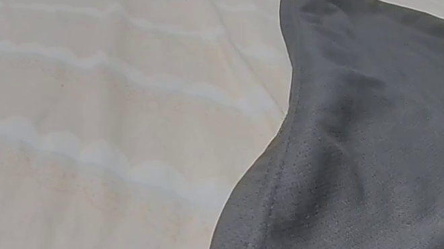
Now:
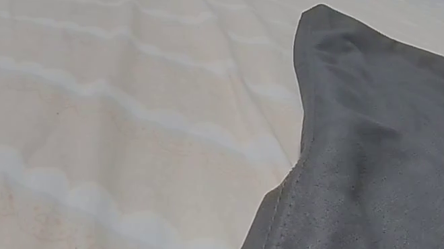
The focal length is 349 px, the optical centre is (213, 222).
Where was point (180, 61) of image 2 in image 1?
[172, 31]
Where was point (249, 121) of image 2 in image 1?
[242, 79]
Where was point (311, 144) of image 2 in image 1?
[299, 94]
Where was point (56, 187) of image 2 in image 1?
[69, 147]
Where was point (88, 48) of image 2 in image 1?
[83, 27]
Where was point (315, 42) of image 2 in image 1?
[300, 5]
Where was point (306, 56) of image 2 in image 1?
[291, 18]
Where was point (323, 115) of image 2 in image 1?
[310, 68]
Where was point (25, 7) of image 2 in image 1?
out of view
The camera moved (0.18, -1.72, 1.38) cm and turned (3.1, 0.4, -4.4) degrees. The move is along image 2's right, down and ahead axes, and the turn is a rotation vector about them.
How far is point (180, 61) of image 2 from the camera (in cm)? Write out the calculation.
Match in image 1: (172, 31)
Lens distortion: too large to triangulate
Depth by eye ~ 23.6 cm
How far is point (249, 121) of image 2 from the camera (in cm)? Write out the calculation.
Match in image 1: (242, 79)
Lens distortion: too large to triangulate
Depth by eye ~ 19.9 cm
